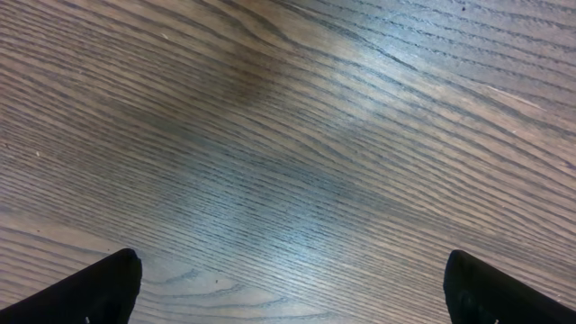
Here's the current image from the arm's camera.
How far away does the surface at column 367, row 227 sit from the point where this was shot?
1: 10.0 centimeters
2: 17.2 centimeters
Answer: 2
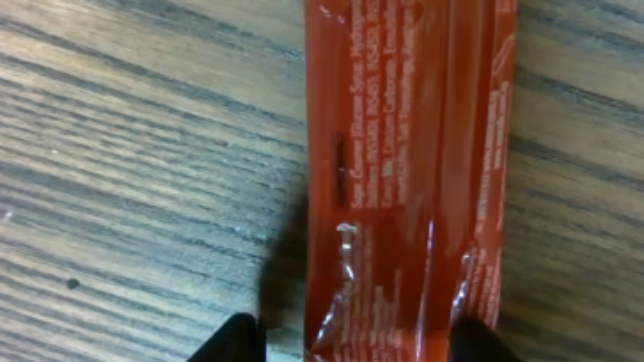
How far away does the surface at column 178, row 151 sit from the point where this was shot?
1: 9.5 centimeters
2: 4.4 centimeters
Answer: 1
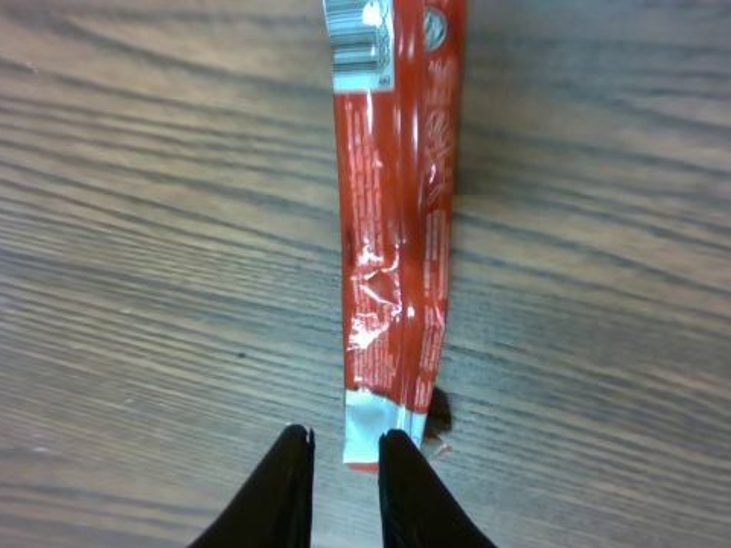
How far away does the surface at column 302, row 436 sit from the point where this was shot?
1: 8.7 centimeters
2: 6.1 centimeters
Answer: 1
